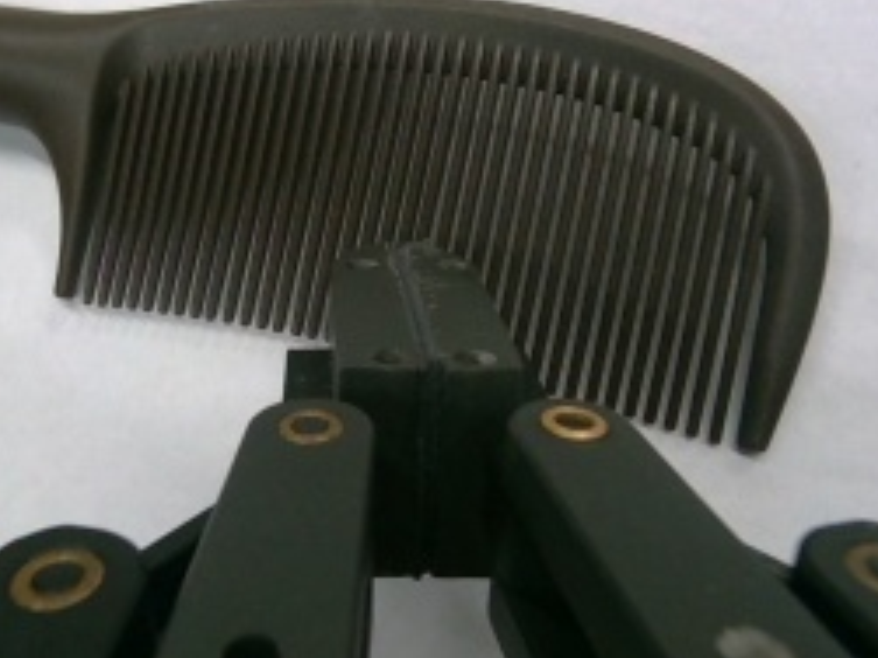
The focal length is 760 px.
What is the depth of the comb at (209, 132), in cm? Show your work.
Actual size ≈ 4.7 cm
Opposite edges: (169, 312), (239, 2)
Size in the image = √((239 - 169)² + (312 - 2)²) = 318 px
Distance from the camera = focal length × actual size / size in the image = 760 × 4.7 / 318 = 11.2 cm
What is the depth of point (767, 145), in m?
0.096
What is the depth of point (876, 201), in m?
0.100
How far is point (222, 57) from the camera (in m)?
0.112
